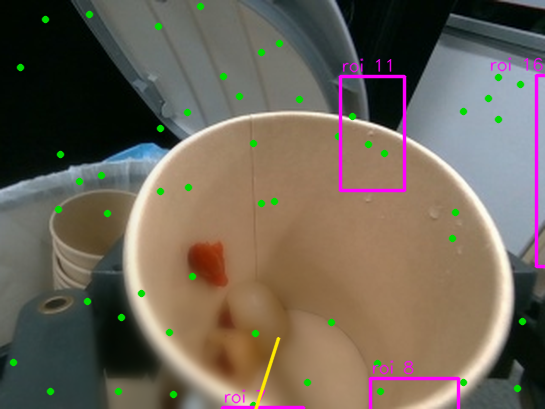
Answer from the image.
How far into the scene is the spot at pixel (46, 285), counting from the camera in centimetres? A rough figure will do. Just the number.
28
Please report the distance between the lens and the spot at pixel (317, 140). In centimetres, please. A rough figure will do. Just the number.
11
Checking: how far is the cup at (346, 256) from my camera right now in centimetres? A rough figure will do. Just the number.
13
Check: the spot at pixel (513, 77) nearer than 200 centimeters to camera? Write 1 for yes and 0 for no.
1
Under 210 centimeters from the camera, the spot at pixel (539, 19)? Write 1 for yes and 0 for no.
1
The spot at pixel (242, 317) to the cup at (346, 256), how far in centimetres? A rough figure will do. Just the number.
4
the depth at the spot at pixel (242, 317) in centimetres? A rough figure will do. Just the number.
12
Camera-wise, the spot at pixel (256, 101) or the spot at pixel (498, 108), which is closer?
spot at pixel (256, 101)
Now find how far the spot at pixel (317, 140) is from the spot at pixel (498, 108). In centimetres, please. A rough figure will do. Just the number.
148
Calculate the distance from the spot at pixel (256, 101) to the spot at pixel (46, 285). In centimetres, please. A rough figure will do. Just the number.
22
